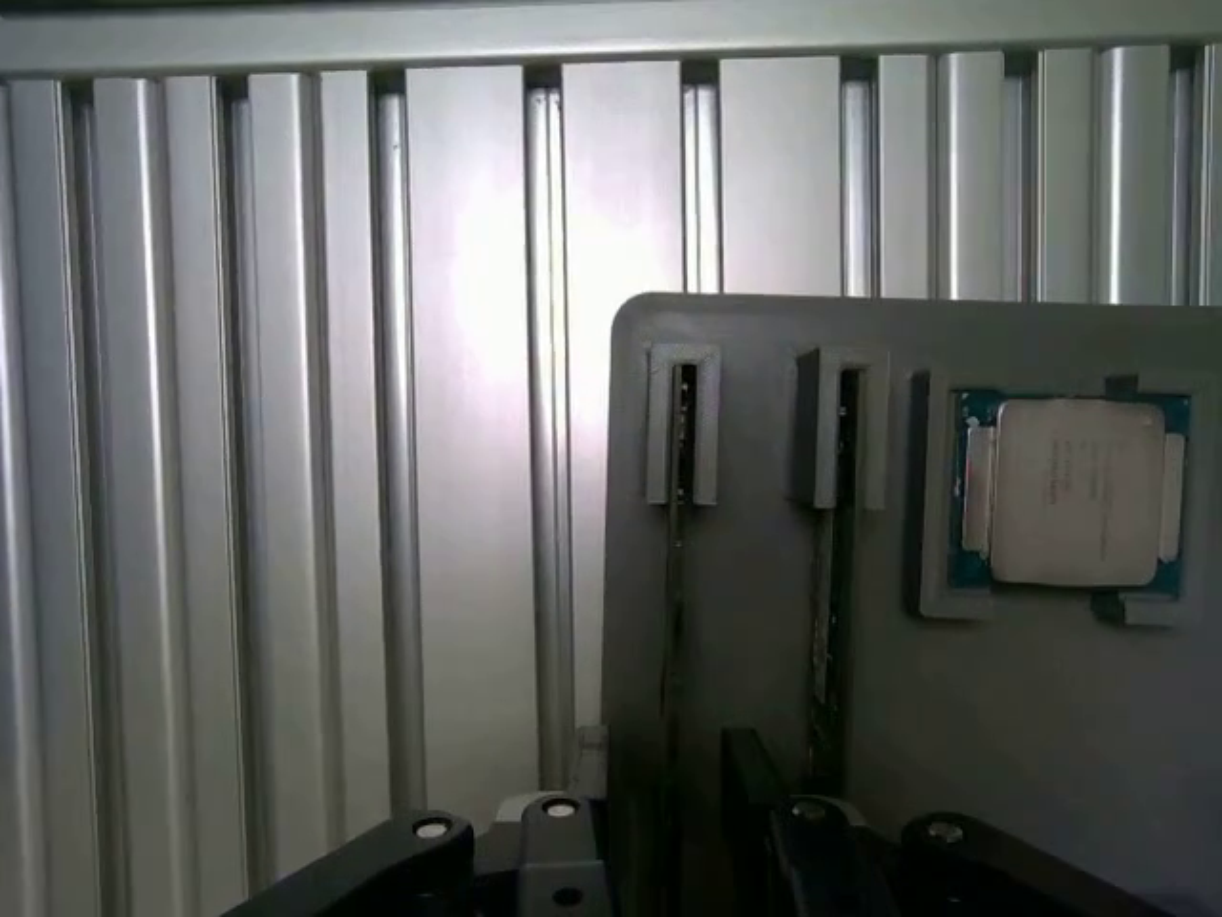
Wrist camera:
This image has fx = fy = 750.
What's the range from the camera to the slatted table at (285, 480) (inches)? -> 7.6 inches
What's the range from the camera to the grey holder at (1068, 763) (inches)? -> 7.2 inches
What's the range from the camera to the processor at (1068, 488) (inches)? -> 6.6 inches
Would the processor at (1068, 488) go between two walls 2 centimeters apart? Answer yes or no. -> no
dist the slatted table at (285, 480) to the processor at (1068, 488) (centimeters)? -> 18.8 centimeters
